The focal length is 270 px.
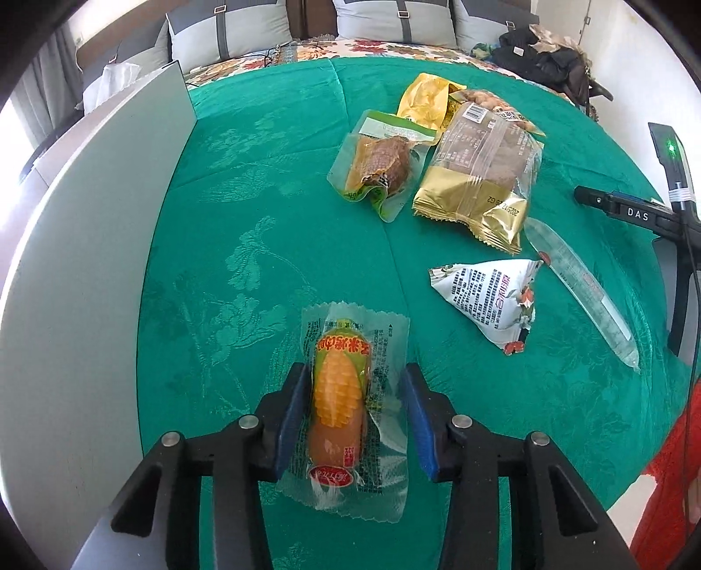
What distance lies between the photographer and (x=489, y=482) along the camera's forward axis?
50mm

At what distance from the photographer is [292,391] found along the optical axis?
93 mm

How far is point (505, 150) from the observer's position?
134mm

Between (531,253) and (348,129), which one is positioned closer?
(531,253)

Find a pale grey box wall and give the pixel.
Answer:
(88,263)

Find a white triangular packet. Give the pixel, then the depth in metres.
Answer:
[491,303], 0.117 metres

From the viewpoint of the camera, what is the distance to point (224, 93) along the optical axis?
29.8cm

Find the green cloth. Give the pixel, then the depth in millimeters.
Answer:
(263, 184), 186 millimeters

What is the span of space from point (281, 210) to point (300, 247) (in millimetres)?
37

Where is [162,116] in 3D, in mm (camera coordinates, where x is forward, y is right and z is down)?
(165, -187, -180)

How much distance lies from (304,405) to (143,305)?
135 mm

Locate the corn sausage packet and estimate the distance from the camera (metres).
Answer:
(348, 404), 0.100 metres

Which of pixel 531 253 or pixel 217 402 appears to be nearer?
pixel 217 402

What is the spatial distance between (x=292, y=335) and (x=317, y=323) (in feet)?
0.048

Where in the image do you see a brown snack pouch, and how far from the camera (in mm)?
(379, 169), 158 mm

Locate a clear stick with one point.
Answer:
(578,290)

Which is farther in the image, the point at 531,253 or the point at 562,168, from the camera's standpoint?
the point at 562,168

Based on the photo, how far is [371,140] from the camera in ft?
0.568

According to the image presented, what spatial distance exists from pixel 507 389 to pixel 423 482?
0.065 meters

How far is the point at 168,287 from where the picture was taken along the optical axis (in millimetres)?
148

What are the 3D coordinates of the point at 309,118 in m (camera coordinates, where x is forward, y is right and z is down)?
(0.235, -0.047, -0.193)

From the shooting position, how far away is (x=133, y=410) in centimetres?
10.9

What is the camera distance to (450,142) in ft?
0.477
